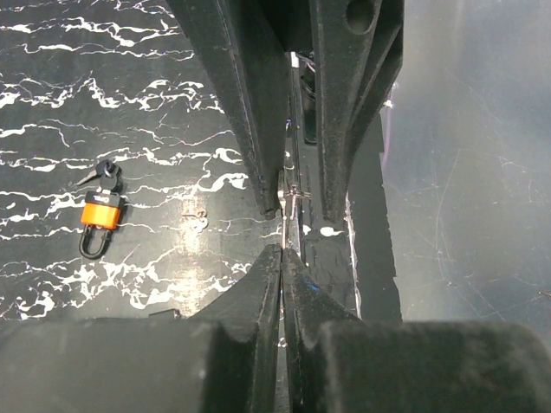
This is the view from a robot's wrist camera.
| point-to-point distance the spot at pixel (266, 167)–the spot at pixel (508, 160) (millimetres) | 533 |
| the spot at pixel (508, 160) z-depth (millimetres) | 544 |
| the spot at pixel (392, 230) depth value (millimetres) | 505 |
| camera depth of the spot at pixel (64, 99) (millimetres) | 547 |
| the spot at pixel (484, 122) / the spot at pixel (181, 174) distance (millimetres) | 459 |
